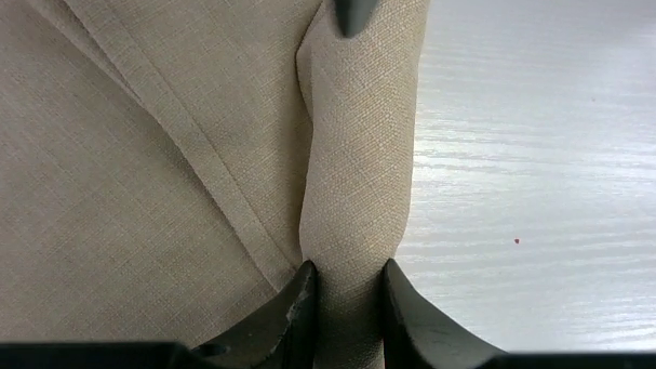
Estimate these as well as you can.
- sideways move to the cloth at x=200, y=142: left: 5 centimetres
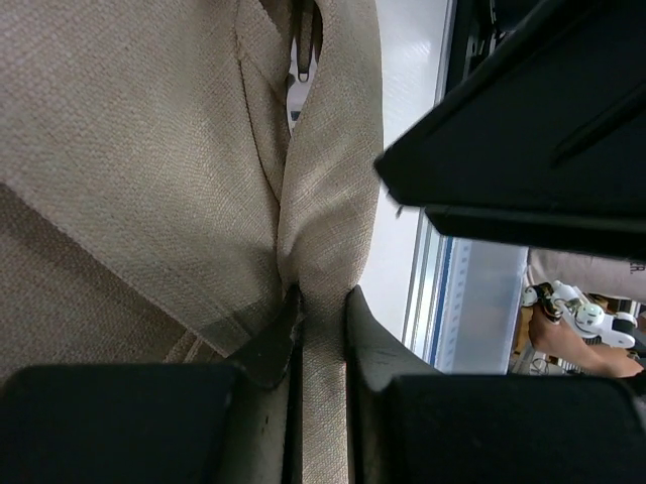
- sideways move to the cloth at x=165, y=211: left: 4 centimetres
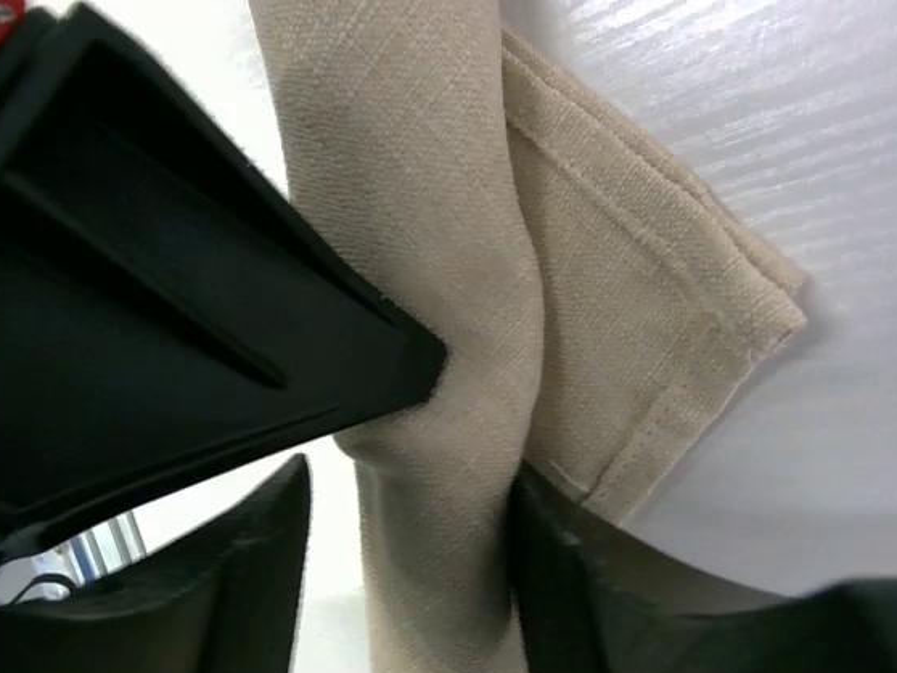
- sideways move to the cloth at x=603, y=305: right: 4 centimetres
